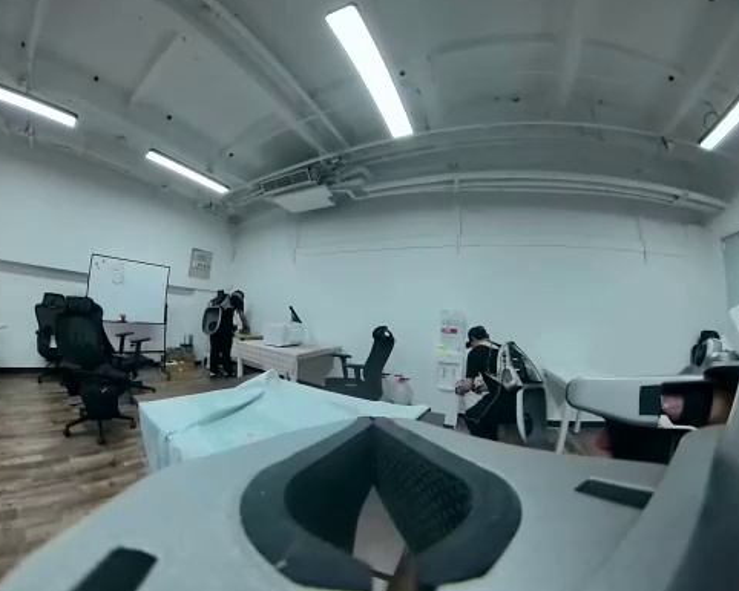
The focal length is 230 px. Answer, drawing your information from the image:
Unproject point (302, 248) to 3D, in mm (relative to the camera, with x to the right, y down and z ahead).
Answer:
(-1117, -791, 3785)

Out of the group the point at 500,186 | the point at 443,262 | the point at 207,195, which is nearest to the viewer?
the point at 500,186

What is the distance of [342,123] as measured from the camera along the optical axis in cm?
254.8

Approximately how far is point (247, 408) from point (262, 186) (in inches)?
124.65

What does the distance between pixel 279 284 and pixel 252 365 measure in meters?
1.624

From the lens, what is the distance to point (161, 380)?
8.582 ft

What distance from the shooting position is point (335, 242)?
354.1cm

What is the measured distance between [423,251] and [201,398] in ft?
9.089

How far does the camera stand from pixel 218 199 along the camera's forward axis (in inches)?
146.94

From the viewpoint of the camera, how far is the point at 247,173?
329.7cm

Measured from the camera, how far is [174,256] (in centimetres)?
341.3

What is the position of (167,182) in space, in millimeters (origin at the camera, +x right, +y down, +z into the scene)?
(-3334, -1905, 2932)

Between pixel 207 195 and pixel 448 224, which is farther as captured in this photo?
pixel 207 195

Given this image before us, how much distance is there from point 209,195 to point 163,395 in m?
3.391

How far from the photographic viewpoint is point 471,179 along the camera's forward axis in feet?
7.860

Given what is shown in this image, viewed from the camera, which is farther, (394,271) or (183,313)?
(183,313)

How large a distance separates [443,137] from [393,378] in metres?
2.963

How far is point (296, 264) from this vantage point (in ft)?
12.447

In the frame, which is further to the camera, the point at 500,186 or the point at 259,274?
the point at 259,274

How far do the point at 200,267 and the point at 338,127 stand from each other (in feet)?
11.555

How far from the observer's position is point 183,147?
7.457 feet

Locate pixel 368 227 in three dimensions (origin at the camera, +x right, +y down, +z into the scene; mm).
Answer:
(-11, -1004, 3340)

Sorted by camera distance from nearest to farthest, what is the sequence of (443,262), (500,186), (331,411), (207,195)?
(331,411) < (500,186) < (443,262) < (207,195)
